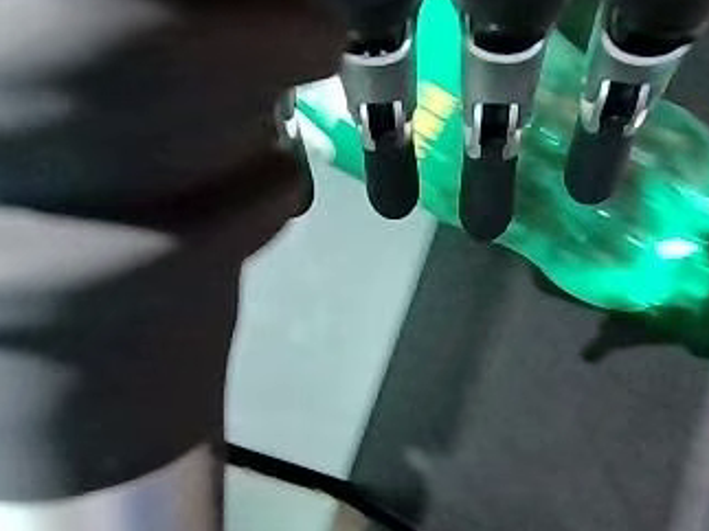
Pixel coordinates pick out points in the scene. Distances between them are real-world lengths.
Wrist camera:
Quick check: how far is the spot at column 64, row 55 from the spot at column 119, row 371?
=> 2.5 centimeters.
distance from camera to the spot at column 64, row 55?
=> 4.5 centimeters.
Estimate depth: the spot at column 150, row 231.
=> 5.4 centimeters.
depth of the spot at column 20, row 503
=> 6.2 centimeters.
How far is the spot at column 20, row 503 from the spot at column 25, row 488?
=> 0.2 centimeters.
